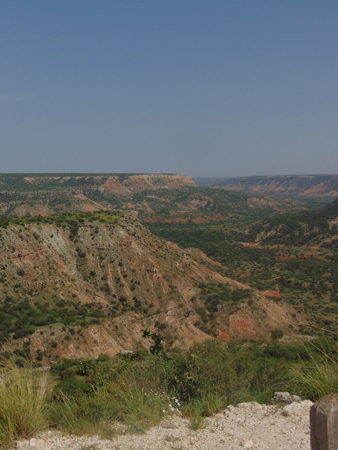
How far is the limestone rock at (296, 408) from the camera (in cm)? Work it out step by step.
Edges: (282, 409), (313, 404)
Physical size ≈ 24.7 cm
Size in the image = sqrt((313 - 282)^2 + (409 - 404)^2) = 31 px
Focal length ≈ 730 px
Distance = focal length * physical size / size in the image = 730 * 24.7 / 31 = 581.6 cm
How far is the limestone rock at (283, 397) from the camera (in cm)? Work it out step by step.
Edges: (272, 398), (292, 400)
Physical size ≈ 16.8 cm
Size in the image = sqrt((292 - 272)^2 + (400 - 398)^2) = 20 px
Distance = focal length * physical size / size in the image = 730 * 16.8 / 20 = 613.2 cm
